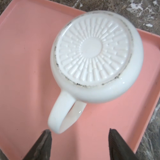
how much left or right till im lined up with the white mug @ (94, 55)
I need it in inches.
Right 0.5 in
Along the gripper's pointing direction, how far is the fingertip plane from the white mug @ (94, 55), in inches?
Approx. 1.3 in
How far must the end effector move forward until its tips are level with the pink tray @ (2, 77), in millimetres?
Approx. 142 mm
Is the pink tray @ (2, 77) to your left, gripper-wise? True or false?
True
